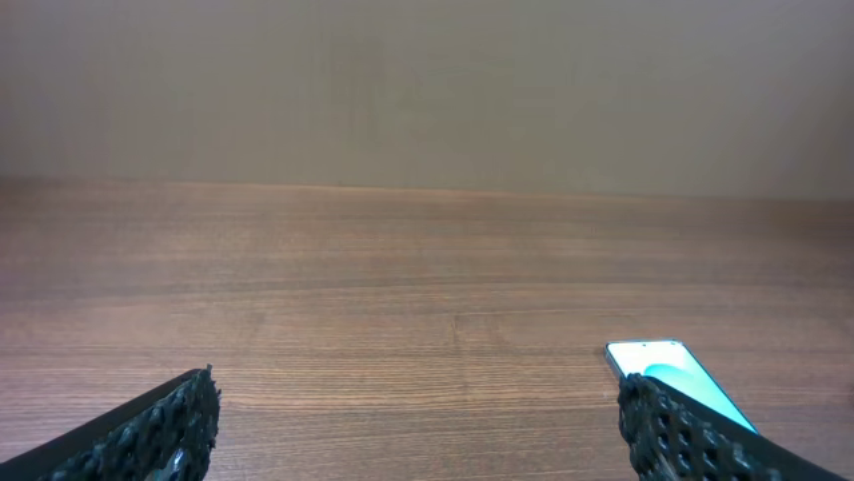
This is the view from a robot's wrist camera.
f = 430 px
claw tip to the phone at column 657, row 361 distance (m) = 0.313
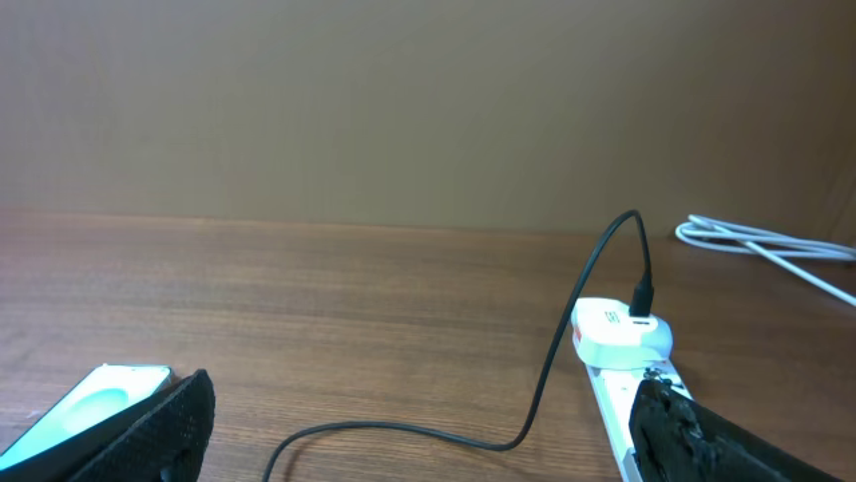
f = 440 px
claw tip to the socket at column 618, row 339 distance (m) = 0.279
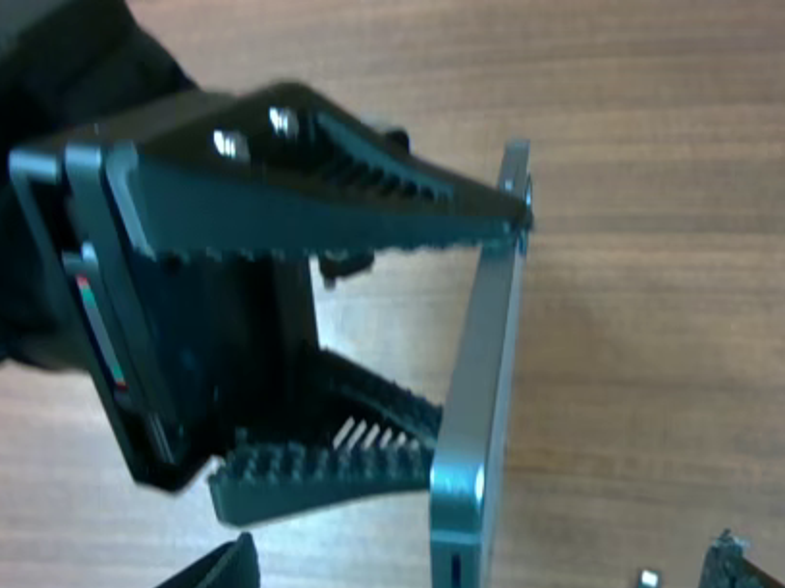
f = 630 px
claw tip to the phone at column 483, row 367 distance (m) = 0.032
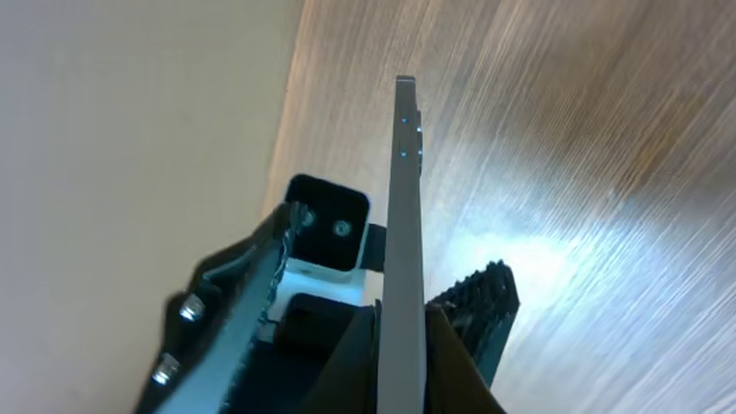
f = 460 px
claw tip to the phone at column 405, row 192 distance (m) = 0.032
